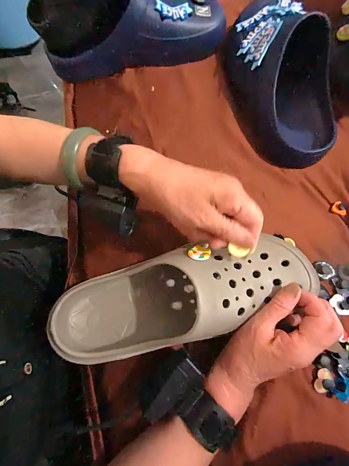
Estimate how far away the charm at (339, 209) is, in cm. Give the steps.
Edges: (329, 208), (346, 208)
Real span ≈ 2.3 cm
Apparent span = 346 - 329 = 17 px
Focal length ≈ 250 px
Depth = focal length * real span / apparent span = 250 * 2.3 / 17 = 33.8 cm
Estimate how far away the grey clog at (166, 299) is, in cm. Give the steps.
Edges: (46, 330), (313, 266)
Real span ≈ 29.7 cm
Apparent span = sqrt((313 - 46)^2 + (330 - 266)^2) = 275 px
Depth = focal length * real span / apparent span = 250 * 29.7 / 275 = 27.0 cm
